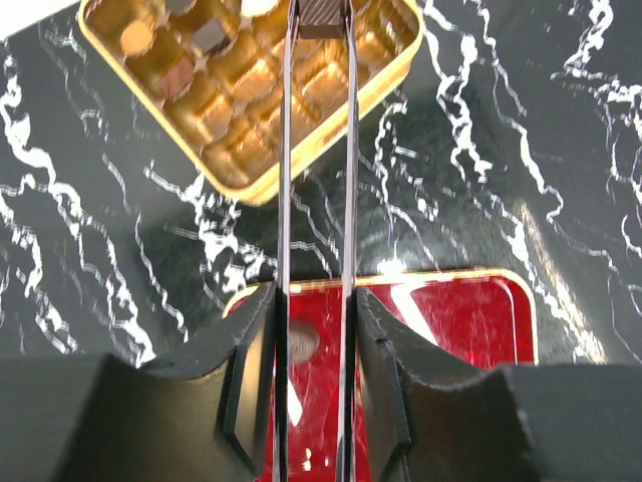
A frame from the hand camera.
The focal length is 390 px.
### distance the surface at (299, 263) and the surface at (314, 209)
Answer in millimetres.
46 millimetres

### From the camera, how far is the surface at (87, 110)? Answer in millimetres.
331 millimetres

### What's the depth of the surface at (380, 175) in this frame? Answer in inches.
12.5 inches

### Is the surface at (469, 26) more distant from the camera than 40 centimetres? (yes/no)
no

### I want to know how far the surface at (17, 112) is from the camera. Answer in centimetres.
33.4 centimetres

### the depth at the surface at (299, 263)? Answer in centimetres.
32.3 centimetres

